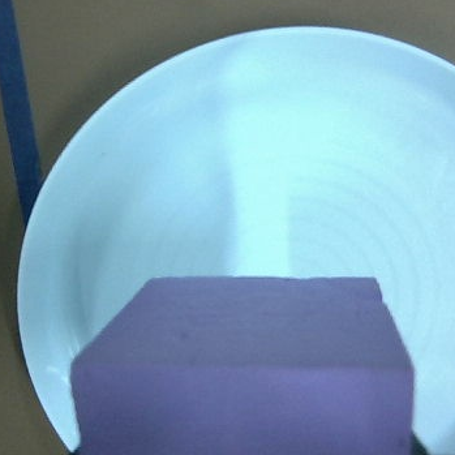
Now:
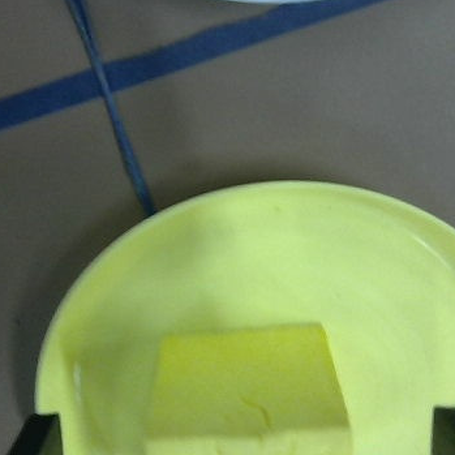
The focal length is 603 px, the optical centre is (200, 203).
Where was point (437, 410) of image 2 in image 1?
on the gripper
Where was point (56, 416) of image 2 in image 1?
on the gripper
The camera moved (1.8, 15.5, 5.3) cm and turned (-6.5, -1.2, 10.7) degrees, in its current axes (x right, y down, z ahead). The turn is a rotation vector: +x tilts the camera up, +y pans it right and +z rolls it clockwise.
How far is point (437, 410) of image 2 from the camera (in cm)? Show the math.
Match in image 1: it moves with the camera, so can't triangulate
Estimated depth ~ 14.3 cm
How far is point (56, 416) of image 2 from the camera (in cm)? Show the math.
Match in image 1: it moves with the camera, so can't triangulate
Estimated depth ~ 14.2 cm
